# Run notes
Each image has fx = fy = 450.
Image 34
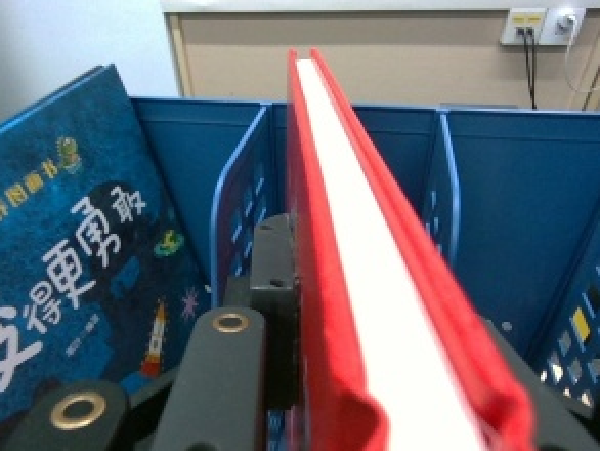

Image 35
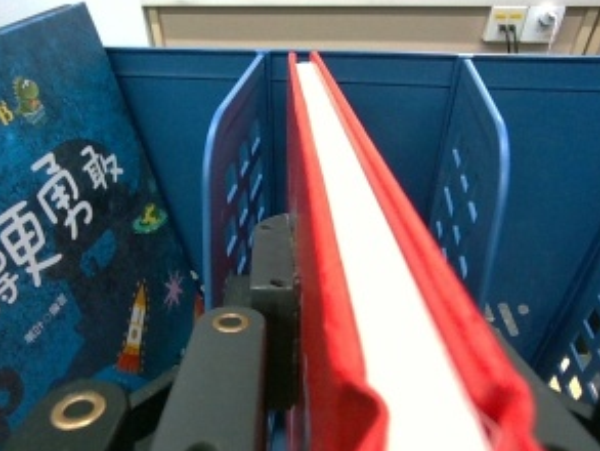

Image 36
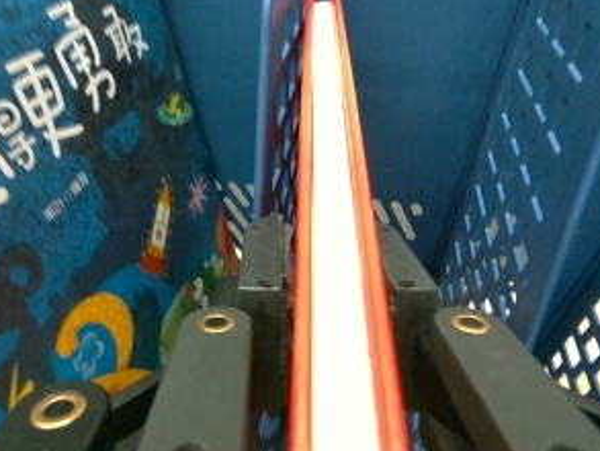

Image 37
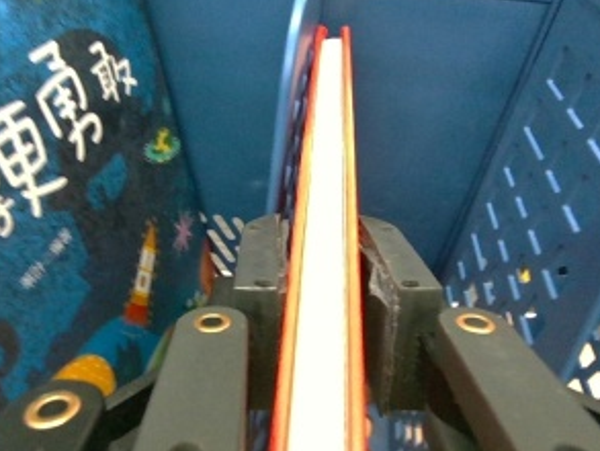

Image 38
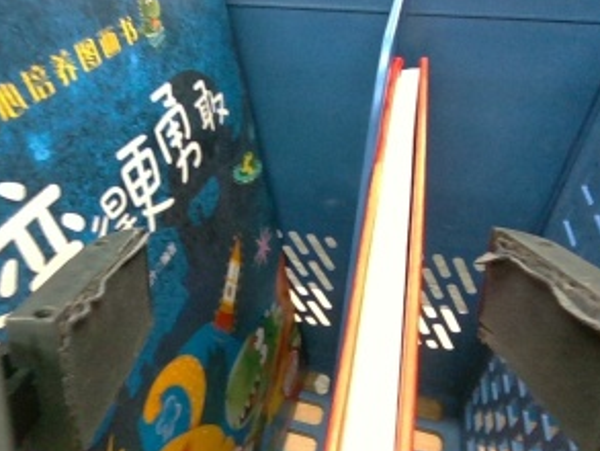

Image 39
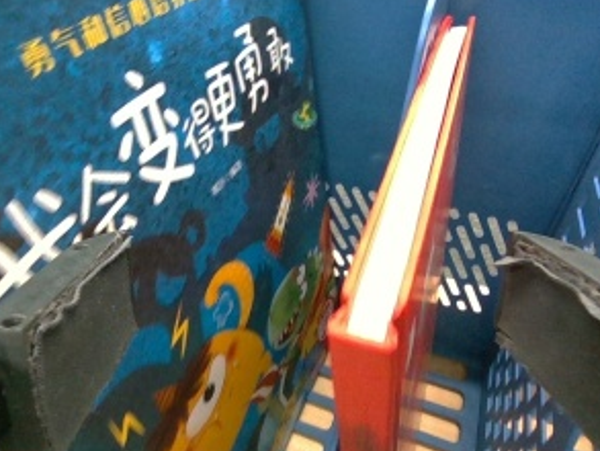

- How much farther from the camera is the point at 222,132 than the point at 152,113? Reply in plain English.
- That's about 3.6 centimeters.
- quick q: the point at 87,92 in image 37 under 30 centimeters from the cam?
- Yes.
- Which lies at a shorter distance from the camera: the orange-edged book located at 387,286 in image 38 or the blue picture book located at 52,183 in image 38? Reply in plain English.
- The orange-edged book is nearer the lens.
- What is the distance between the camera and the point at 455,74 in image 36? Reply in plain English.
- It's 19.4 centimeters away.
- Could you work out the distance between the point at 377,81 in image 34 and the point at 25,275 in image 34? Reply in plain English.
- Somewhere around 126.9 centimeters.
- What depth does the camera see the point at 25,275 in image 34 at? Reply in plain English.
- The camera is 16.4 centimeters from the point at 25,275 in image 34.
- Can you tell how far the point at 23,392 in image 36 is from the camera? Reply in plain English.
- Depth: 12.7 centimeters.
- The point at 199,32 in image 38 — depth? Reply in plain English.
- It's about 16.2 centimeters away.
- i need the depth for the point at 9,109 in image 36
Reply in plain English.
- I'd say 11.7 centimeters.
